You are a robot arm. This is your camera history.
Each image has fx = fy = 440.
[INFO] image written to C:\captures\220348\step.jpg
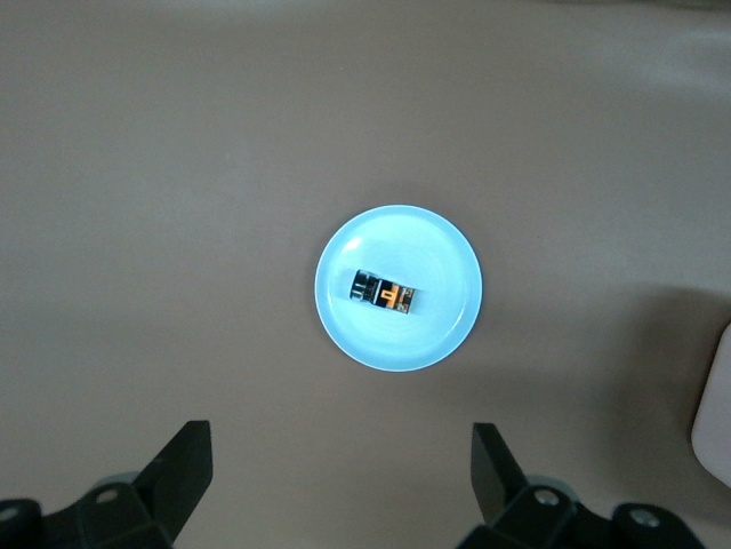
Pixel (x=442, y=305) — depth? The depth of pixel (x=442, y=305) is 50.5 cm.
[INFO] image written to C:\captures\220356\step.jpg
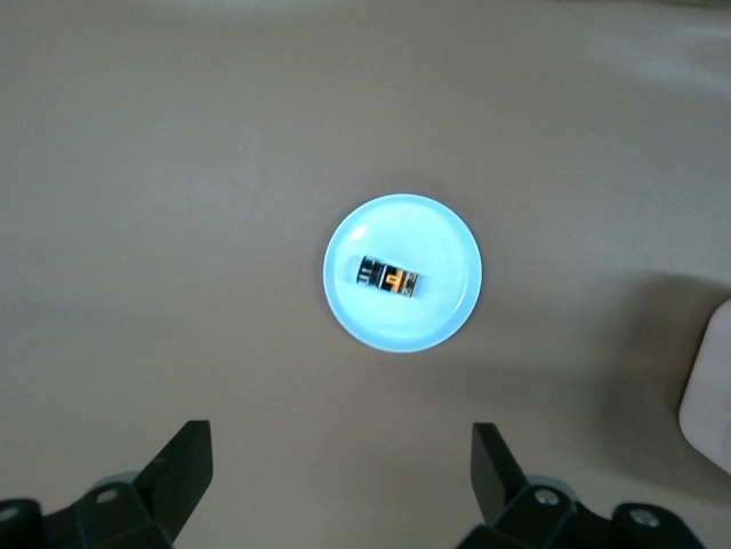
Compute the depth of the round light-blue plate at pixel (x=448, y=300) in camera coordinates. The round light-blue plate at pixel (x=448, y=300) appears at a camera distance of 53.2 cm.
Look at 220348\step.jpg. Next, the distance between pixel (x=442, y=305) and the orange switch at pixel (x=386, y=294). A string stretched from pixel (x=442, y=305) to the orange switch at pixel (x=386, y=294) would measure 7.3 cm.
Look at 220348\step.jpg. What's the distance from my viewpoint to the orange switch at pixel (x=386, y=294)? The depth of the orange switch at pixel (x=386, y=294) is 47.4 cm.
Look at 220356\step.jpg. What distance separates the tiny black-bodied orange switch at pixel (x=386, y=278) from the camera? The tiny black-bodied orange switch at pixel (x=386, y=278) appears at a camera distance of 50.0 cm.
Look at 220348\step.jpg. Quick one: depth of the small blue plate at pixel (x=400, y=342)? Measured from the camera, the small blue plate at pixel (x=400, y=342) is 51.0 cm away.
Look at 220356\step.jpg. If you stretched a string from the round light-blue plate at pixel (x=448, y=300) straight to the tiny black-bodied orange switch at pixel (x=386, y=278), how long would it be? From the round light-blue plate at pixel (x=448, y=300) to the tiny black-bodied orange switch at pixel (x=386, y=278) it is 8.6 cm.
